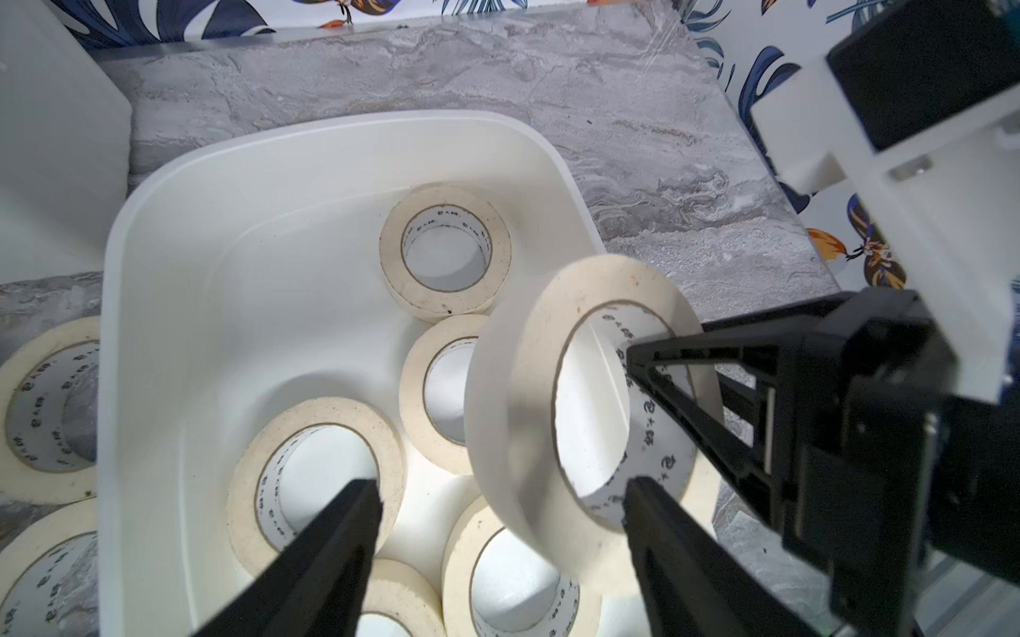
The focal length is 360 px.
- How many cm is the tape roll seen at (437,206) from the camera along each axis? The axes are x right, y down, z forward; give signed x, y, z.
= (-6.0, -8.0, 33.0)
